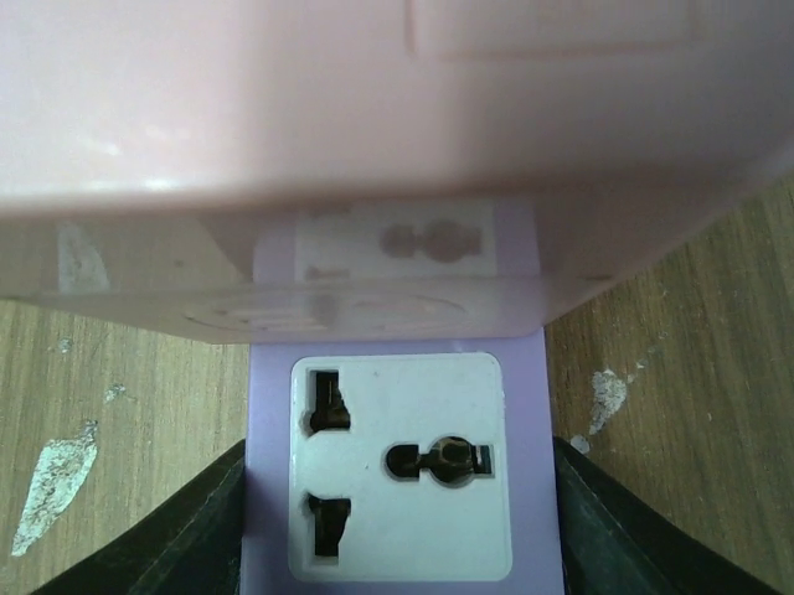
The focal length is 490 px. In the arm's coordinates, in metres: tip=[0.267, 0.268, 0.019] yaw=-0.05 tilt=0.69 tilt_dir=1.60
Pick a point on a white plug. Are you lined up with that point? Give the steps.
White plug: pixel (428, 520)
Going straight down, the gripper lands at: (401, 466)
Error right in the picture ≈ 0.005 m
Error up in the picture ≈ -0.006 m
Picture right, in the arm's axes = (cos(yaw), sin(yaw)) = (cos(-0.05), sin(-0.05)) = (0.999, -0.050)
Picture up, in the arm's axes = (-sin(yaw), cos(yaw)) = (0.050, 0.999)
Move = error right · picture right + error up · picture up = 0.005 · (0.999, -0.050) + (-0.006) · (0.050, 0.999) = (0.005, -0.006) m
New position = tip + move = (0.267, 0.268) + (0.005, -0.006) = (0.272, 0.262) m
Distance to move = √(0.005² + (-0.006)²) = 0.008 m
Lined up (within 0.02 m)? 0.008 < 0.02, so yes
